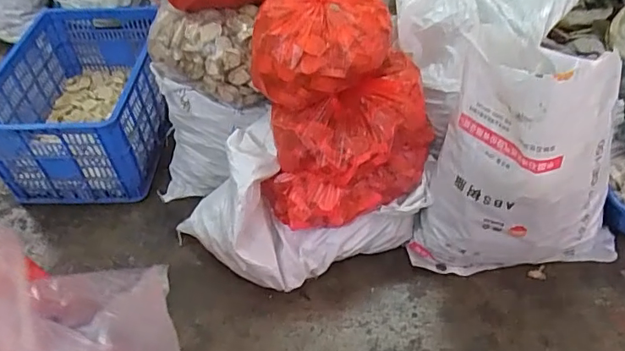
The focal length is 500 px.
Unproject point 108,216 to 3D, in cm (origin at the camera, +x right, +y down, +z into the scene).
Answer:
(-60.2, 12.1, 148.2)

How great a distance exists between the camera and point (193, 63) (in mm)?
1214

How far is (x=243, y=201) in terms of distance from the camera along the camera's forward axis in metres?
1.146

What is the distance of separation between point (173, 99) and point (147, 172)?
27.5cm

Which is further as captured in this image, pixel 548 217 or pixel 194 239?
pixel 194 239

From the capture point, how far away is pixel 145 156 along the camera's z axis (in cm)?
149.5

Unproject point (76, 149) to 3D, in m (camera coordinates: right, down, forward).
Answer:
(-0.629, -0.069, 1.342)

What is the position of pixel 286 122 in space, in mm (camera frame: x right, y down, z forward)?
(-57, -115, 1099)

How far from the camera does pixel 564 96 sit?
903mm

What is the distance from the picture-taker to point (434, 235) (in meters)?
1.228

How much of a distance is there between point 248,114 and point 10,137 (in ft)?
2.046

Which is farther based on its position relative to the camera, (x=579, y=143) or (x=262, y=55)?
(x=262, y=55)

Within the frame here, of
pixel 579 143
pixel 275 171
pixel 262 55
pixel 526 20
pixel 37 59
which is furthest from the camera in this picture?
pixel 37 59

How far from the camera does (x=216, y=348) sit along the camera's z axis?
1160 mm

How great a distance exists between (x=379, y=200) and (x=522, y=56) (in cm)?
43.9

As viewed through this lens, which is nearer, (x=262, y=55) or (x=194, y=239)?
(x=262, y=55)

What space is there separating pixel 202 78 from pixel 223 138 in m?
0.159

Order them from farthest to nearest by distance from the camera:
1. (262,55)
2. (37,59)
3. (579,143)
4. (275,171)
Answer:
(37,59) → (275,171) → (262,55) → (579,143)

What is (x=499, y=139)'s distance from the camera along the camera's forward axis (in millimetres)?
1033

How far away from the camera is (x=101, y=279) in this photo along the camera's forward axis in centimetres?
43.8

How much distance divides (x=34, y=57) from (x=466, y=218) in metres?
1.472

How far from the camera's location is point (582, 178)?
1024 mm

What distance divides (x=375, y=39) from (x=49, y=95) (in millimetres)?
1179
